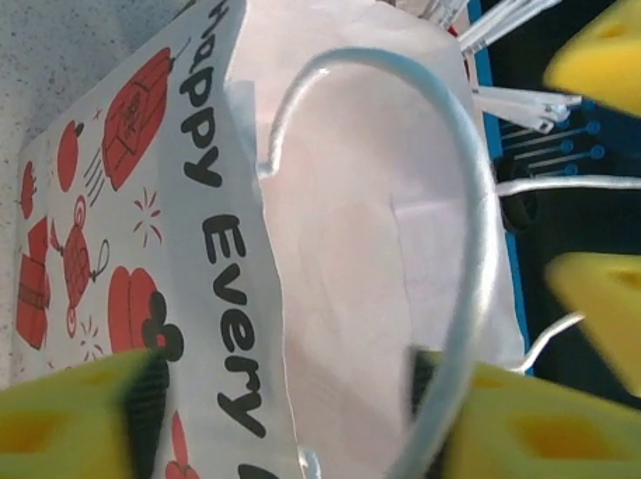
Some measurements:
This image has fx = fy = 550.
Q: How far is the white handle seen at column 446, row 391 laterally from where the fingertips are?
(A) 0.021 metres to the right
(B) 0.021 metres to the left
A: A
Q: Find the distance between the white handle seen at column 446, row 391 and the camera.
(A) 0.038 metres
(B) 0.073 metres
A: B
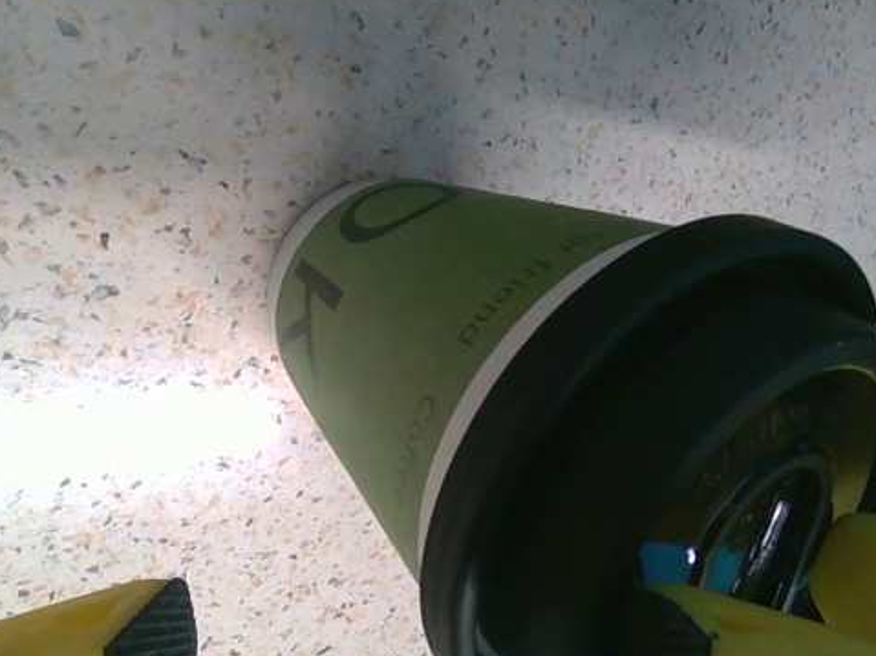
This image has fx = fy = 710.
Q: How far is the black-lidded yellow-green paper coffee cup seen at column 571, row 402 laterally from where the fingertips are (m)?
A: 0.020 metres to the right
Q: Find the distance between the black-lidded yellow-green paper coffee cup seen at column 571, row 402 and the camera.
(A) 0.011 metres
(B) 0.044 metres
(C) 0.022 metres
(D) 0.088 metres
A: D
